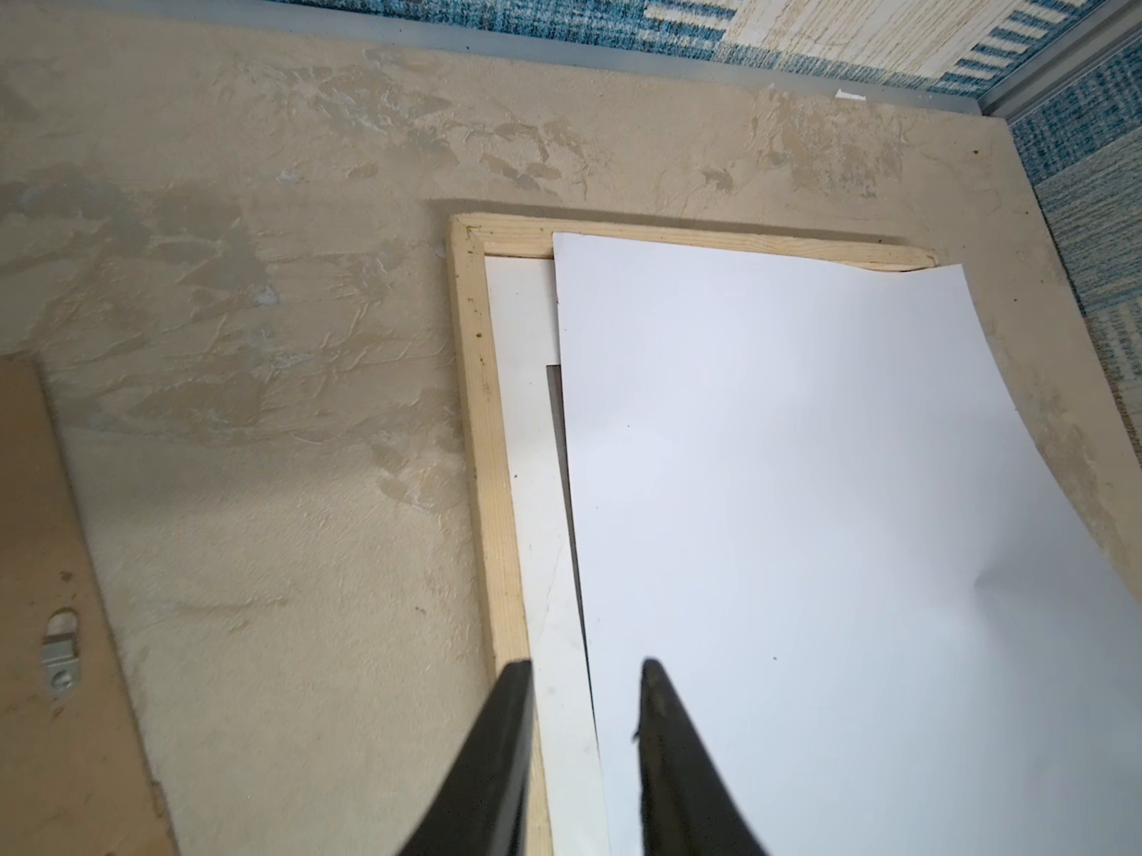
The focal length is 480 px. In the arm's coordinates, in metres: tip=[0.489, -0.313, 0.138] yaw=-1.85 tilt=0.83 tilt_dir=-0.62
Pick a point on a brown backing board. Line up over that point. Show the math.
Brown backing board: pixel (36, 771)
Where the gripper would land: (488, 635)
Gap right in the image: about -0.132 m
Gap up in the image: about -0.032 m
Image right, in the arm's axes = (cos(yaw), sin(yaw)) = (cos(-1.85), sin(-1.85)) = (-0.276, -0.961)
Image up, in the arm's axes = (-sin(yaw), cos(yaw)) = (0.961, -0.276)
Move = gap right * image right + gap up * image up = -0.132 * (-0.276, -0.961) + (-0.032) * (0.961, -0.276) = (0.006, 0.136) m
New position = tip + move = (0.489, -0.313) + (0.006, 0.136) = (0.495, -0.177) m
Distance to move = sqrt(0.006^2 + 0.136^2) = 0.136 m
Lined up to begin with (within 0.02 m)? 0.136 >= 0.02, so no
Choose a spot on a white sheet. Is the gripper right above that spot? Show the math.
White sheet: pixel (836, 545)
Where the gripper would land: (488, 635)
Gap right in the image: about 0.196 m
Gap up in the image: about 0.034 m
Image right, in the arm's axes = (cos(yaw), sin(yaw)) = (cos(-1.85), sin(-1.85)) = (-0.276, -0.961)
Image up, in the arm's axes = (-sin(yaw), cos(yaw)) = (0.961, -0.276)
Move = gap right * image right + gap up * image up = 0.196 * (-0.276, -0.961) + 0.034 * (0.961, -0.276) = (-0.021, -0.198) m
New position = tip + move = (0.489, -0.313) + (-0.021, -0.198) = (0.468, -0.511) m
Distance to move = sqrt((-0.021)^2 + (-0.198)^2) = 0.199 m
Lined up (within 0.02 m)? 0.199 >= 0.02, so no
